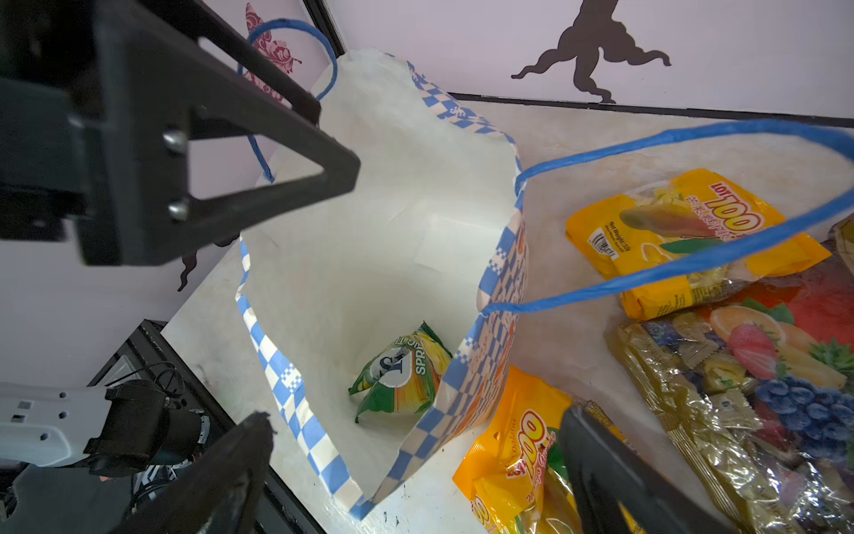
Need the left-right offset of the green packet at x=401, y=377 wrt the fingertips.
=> 0.4 inches to the left
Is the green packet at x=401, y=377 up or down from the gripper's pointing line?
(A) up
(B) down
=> B
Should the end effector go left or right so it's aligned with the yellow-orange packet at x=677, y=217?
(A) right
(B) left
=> A
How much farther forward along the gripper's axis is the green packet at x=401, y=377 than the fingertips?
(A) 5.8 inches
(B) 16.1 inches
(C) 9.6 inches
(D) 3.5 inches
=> A
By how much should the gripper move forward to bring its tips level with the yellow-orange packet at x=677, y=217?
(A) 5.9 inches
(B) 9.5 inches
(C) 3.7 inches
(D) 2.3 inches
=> B
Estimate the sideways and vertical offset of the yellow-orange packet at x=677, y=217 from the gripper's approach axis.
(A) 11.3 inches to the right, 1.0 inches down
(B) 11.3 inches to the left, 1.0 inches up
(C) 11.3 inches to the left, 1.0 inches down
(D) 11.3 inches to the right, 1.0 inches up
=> A
